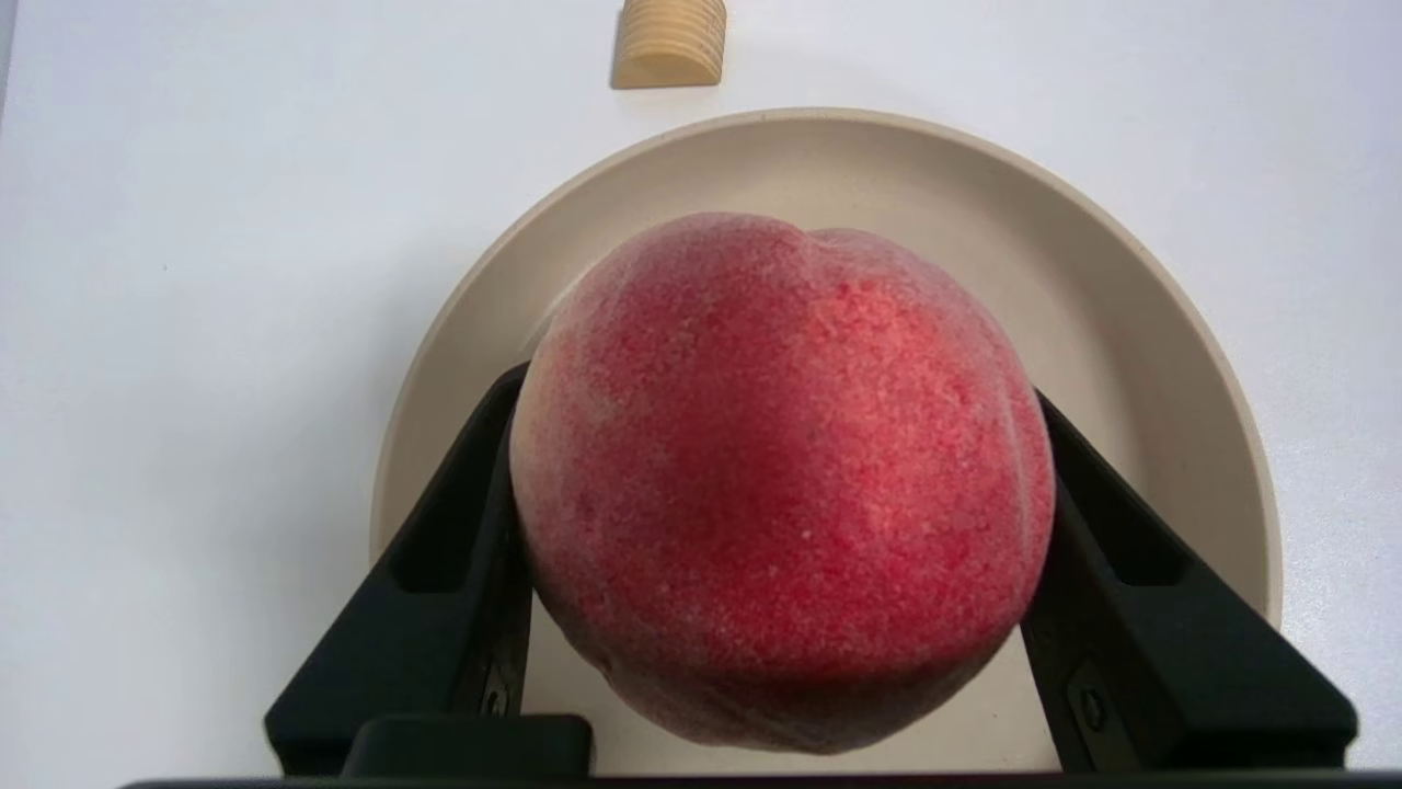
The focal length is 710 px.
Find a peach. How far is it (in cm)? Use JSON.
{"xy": [781, 453], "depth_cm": 6.7}
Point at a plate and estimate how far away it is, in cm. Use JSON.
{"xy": [893, 176], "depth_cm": 20.0}
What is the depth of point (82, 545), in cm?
24.0
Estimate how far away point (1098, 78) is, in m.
0.217
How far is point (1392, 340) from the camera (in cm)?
18.4
